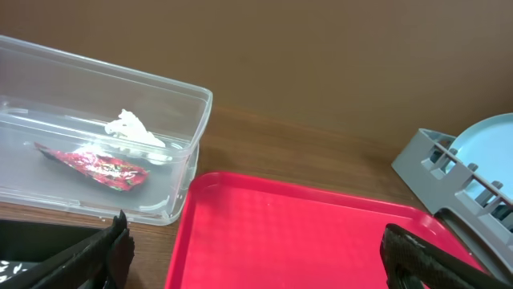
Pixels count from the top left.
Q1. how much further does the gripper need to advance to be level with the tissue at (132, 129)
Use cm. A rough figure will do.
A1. 26 centimetres

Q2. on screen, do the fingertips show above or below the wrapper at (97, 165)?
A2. Below

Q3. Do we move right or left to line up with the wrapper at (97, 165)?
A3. Left

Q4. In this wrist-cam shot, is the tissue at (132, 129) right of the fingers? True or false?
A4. False

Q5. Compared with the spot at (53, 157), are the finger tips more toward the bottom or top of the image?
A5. Bottom

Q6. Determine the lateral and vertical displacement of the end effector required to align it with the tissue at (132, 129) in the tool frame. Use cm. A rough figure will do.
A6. Left by 17 centimetres, then down by 7 centimetres

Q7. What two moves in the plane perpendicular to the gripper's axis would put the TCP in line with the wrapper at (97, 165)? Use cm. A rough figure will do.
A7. Left by 17 centimetres, then down by 7 centimetres

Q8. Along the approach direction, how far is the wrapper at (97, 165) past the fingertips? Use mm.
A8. 167 millimetres

